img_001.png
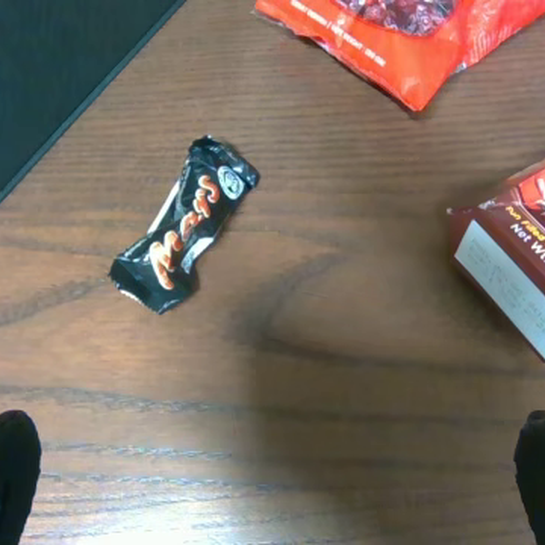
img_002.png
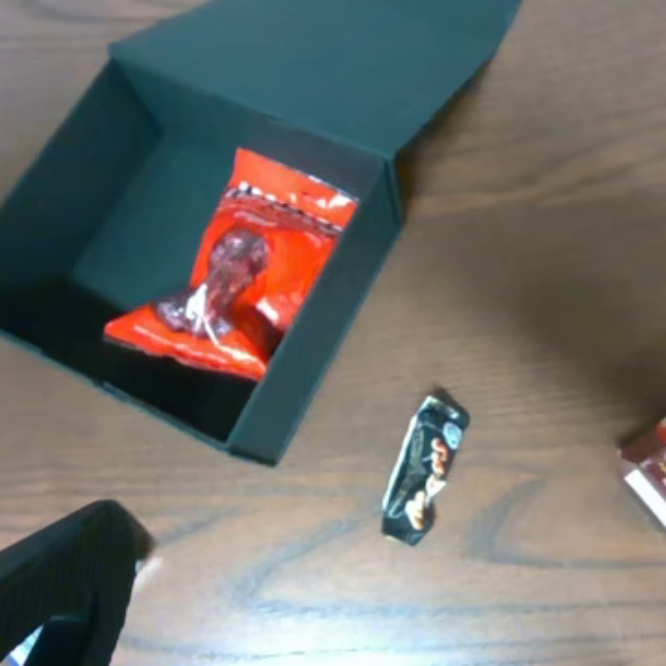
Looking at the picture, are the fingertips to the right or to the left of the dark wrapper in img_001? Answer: right
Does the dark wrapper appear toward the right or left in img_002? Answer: right
